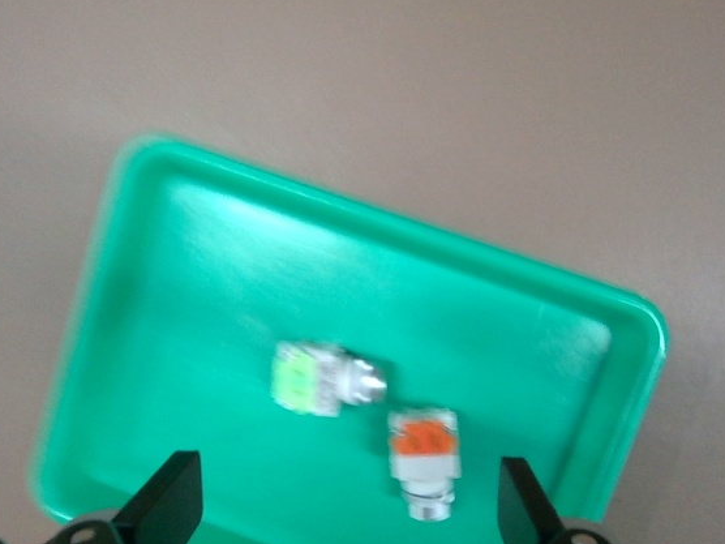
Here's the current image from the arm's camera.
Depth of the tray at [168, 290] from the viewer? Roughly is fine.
approximately 330 millimetres
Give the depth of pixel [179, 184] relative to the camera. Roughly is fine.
approximately 323 millimetres
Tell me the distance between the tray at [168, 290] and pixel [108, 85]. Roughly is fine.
approximately 134 millimetres
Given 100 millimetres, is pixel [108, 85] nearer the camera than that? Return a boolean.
false
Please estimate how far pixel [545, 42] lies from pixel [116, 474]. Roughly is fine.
approximately 389 millimetres
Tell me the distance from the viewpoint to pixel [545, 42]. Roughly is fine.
approximately 300 millimetres
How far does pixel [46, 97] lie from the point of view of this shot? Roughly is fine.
approximately 331 millimetres
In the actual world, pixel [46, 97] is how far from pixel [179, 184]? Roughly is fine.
approximately 103 millimetres
